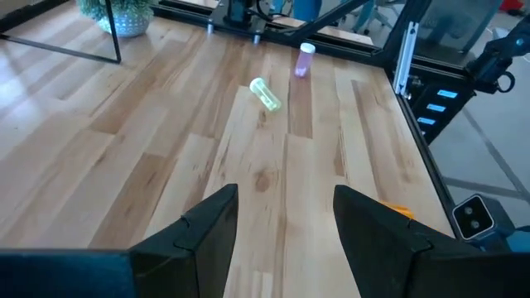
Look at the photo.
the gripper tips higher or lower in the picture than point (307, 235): Higher
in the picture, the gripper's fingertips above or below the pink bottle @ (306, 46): Below
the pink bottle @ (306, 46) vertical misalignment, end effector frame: Up by 6.8 cm
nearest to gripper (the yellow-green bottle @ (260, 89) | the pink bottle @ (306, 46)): The yellow-green bottle
